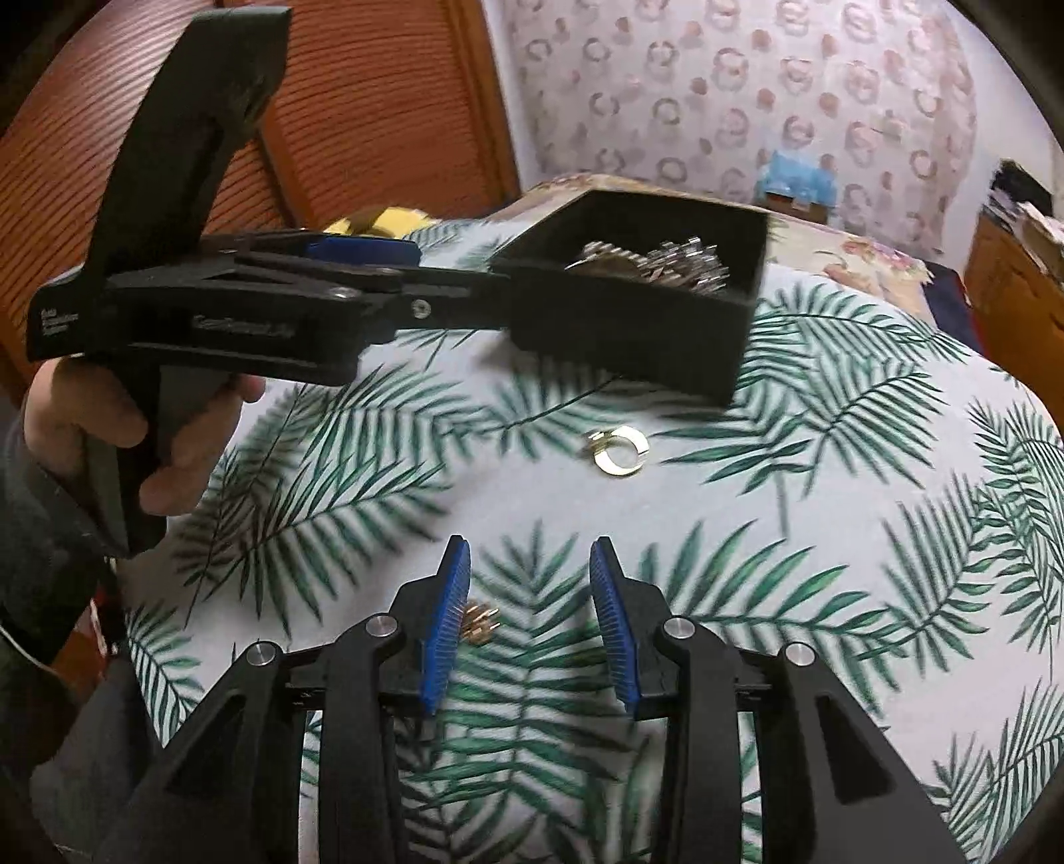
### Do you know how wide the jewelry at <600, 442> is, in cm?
Just about 2.5 cm.

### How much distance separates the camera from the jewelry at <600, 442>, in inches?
Its depth is about 7.0 in.

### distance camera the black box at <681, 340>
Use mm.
Its depth is about 164 mm.

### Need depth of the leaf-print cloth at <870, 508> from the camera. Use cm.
About 12.9 cm.

